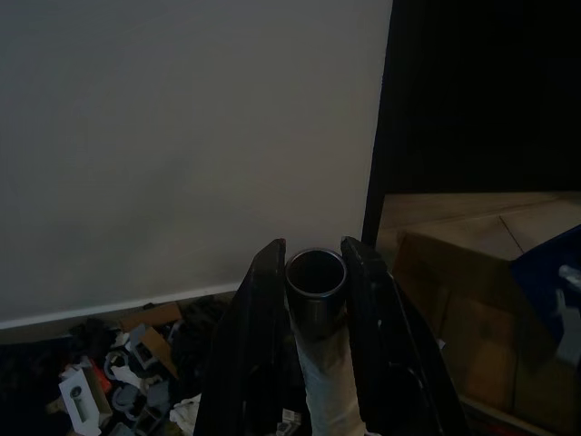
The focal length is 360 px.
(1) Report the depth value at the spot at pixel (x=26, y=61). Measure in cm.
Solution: The depth of the spot at pixel (x=26, y=61) is 26.3 centimeters.
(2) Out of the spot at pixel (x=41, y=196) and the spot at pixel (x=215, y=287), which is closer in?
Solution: Between the spot at pixel (x=215, y=287) and the spot at pixel (x=41, y=196), the nearer to the camera turns out to be the spot at pixel (x=41, y=196).
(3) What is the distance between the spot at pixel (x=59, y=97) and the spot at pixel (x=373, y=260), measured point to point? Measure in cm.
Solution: The spot at pixel (x=373, y=260) lies at a distance from the spot at pixel (x=59, y=97) of about 30.5 centimeters.
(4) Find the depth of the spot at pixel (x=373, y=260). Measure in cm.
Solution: Measured from the camera, the spot at pixel (x=373, y=260) is 8.8 centimeters away.
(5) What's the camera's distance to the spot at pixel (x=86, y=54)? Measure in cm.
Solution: The spot at pixel (x=86, y=54) sits 26.6 centimeters from the camera.
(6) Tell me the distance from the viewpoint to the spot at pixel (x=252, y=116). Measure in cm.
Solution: The spot at pixel (x=252, y=116) lies at roughly 33.1 centimeters from the camera.
